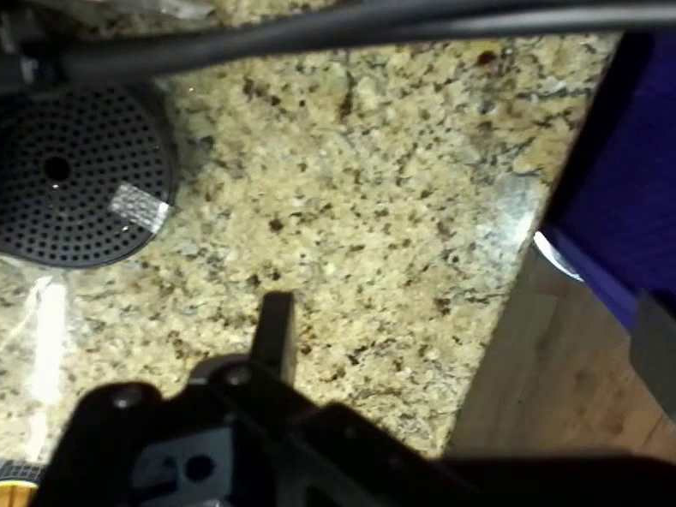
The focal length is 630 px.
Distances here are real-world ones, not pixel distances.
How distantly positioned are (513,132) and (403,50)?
0.272 feet

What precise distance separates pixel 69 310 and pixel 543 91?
0.328 m

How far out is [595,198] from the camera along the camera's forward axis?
0.456 m

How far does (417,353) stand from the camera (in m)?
0.444

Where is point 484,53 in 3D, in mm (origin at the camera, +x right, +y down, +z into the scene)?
(82, -112, 352)

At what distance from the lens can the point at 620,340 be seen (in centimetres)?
160.5

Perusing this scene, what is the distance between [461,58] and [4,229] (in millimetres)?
271

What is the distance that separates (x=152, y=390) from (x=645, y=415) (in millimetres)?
1878

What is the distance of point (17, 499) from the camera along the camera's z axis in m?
0.598

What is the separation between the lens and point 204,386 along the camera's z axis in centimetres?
11.5

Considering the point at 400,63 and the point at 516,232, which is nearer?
the point at 400,63

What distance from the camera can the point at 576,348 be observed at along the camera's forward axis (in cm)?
161.1

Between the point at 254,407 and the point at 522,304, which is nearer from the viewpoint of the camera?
the point at 254,407

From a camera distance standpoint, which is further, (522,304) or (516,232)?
(522,304)

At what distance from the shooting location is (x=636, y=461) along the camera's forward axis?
96mm

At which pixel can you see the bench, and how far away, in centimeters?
(355, 201), 39.0 centimeters

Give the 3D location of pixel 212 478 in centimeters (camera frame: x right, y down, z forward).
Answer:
(-2.3, 4.1, 11.6)

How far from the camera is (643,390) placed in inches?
65.99
